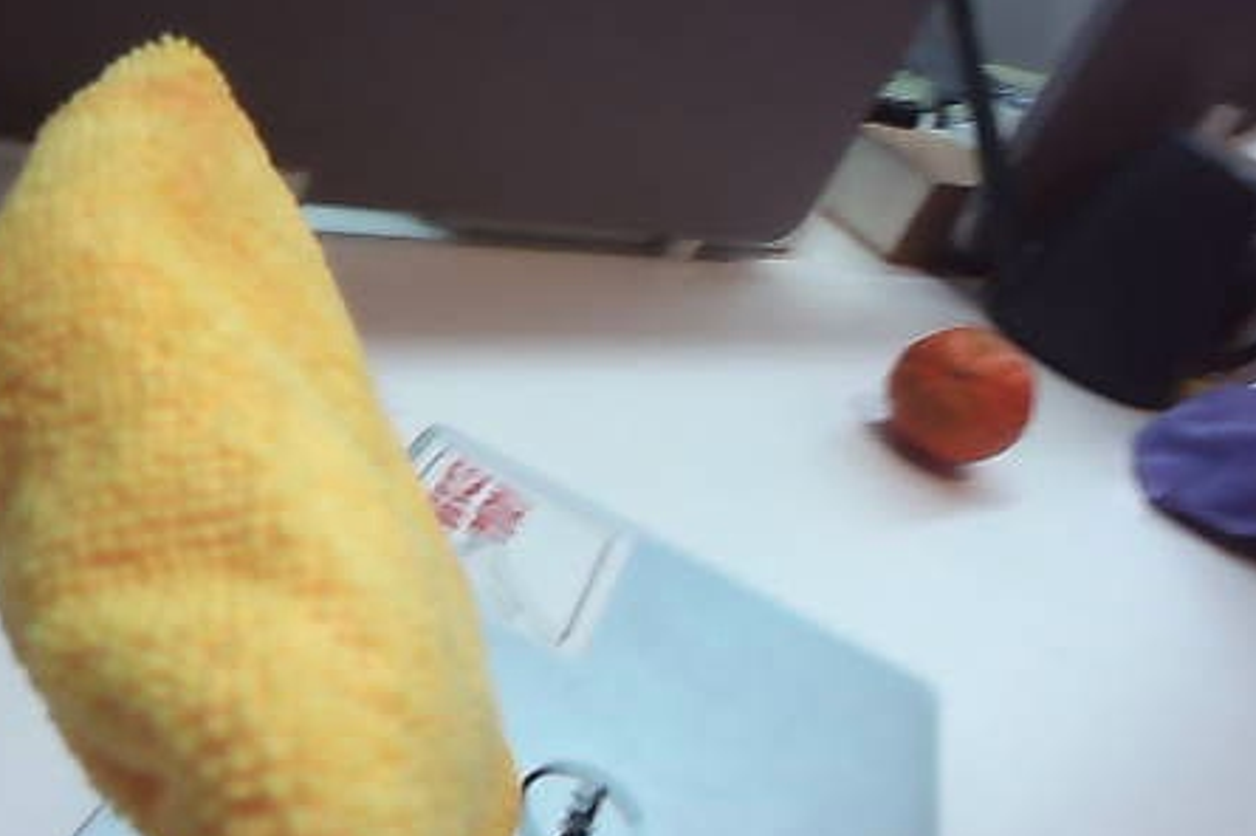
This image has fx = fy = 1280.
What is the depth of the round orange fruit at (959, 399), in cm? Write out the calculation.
Real size ~ 7.4 cm
Edges: (959, 329), (959, 464)
Size in pixels = 464 - 329 = 135 px
Distance from the camera = focal length * real size / size in pixels = 1280 * 7.4 / 135 = 70.2 cm
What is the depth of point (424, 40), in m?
0.61
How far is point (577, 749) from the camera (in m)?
0.40
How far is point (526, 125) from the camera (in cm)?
67.9
